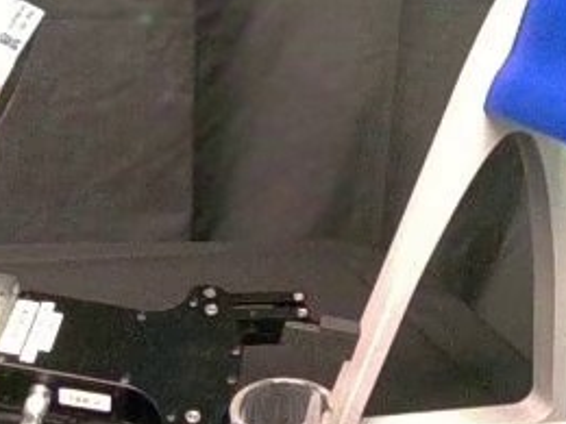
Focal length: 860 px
less depth (the point at column 292, row 251 vs the point at column 551, row 405): the point at column 551, row 405
depth of the point at column 345, row 31: 78.1 cm
the point at column 375, row 238 distance from viewpoint: 85.8 cm
the point at column 225, row 51 depth value: 76.4 cm
the point at column 556, row 83 distance from lens: 40.4 cm
the point at column 142, row 251 depth from viewpoint: 77.2 cm
the point at column 551, row 405 to the point at column 345, row 31 dist: 38.4 cm
